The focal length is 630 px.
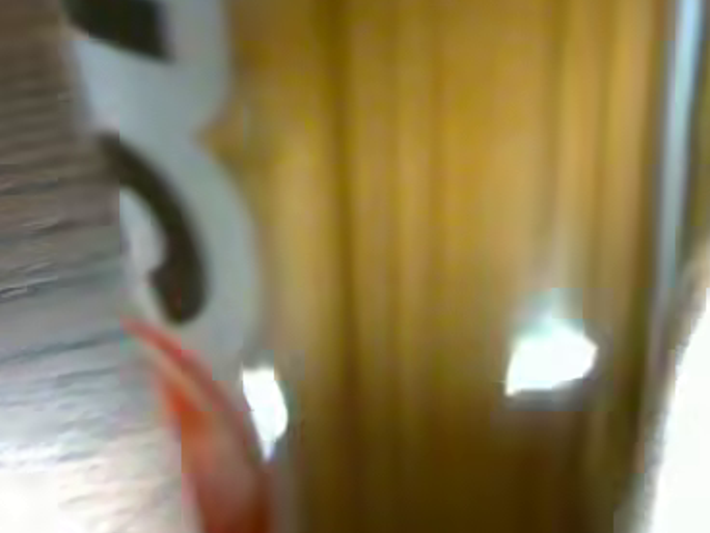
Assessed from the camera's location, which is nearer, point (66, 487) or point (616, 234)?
point (616, 234)

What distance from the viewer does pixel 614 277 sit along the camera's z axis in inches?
3.36

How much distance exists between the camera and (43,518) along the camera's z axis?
124 millimetres

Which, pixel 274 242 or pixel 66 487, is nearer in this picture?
pixel 274 242

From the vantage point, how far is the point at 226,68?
0.078m

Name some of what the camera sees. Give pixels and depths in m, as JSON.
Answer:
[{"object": "packet", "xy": [446, 265], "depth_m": 0.080}]

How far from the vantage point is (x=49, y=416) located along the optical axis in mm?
115

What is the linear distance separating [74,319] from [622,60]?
9.1 centimetres

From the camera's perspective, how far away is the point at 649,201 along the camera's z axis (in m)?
0.082

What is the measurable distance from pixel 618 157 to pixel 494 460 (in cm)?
4.4

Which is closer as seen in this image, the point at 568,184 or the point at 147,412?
the point at 568,184

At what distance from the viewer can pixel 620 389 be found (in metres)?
0.093

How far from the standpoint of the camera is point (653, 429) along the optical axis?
0.318 feet

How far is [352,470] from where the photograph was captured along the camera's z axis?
0.084 metres

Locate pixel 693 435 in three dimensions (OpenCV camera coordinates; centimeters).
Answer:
(5.6, 2.8, 9.7)

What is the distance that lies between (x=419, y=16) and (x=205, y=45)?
0.027 metres

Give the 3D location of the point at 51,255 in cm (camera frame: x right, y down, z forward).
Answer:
(-4.7, -0.2, 10.3)
